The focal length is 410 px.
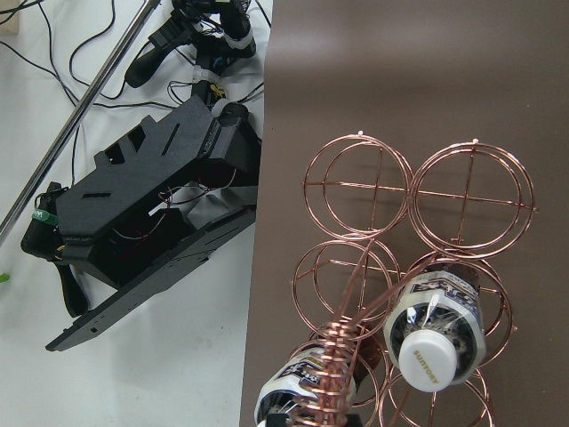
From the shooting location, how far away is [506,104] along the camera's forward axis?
0.418 meters

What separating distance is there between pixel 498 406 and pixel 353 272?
0.670 ft

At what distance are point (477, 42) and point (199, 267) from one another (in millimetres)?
485

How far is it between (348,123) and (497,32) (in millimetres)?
172

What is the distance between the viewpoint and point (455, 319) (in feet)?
0.895

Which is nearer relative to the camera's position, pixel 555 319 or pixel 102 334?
pixel 555 319

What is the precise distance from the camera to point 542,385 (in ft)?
1.372

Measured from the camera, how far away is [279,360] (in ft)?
1.682

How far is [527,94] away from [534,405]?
31.5 centimetres

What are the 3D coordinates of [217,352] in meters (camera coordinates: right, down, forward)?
(-0.107, 0.216, 0.654)

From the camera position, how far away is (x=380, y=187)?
46.1 centimetres

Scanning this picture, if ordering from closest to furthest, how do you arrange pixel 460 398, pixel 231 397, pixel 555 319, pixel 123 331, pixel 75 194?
pixel 555 319
pixel 460 398
pixel 75 194
pixel 231 397
pixel 123 331

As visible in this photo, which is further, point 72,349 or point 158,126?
point 72,349

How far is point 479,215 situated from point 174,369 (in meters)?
0.524

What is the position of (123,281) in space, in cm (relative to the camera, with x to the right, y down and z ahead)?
(-21.8, 8.8, 55.7)

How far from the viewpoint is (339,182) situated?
47.3 cm

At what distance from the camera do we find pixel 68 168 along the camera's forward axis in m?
0.739

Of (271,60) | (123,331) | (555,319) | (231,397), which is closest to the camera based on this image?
(555,319)

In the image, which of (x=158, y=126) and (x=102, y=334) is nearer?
(x=158, y=126)

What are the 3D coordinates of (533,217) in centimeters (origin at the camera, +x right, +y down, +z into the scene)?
(25.0, 0.2, 41.4)

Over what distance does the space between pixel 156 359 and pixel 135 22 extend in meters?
0.545

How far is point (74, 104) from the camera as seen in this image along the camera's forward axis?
731 millimetres

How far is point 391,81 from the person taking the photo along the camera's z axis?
0.455 meters
